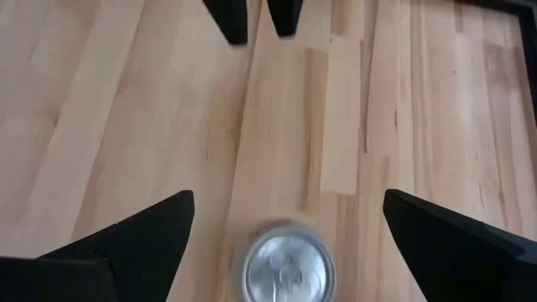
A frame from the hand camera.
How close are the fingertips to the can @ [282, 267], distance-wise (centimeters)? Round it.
The gap between the jaw tips and the can @ [282, 267] is about 18cm.

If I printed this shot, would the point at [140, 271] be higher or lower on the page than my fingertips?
The point at [140, 271] is lower in the shot.

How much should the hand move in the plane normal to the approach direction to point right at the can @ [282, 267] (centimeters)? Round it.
In the gripper frame, pointing the fingers straight at the can @ [282, 267] calls for a shift of 1cm right and 14cm down.

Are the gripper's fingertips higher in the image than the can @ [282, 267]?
Yes.

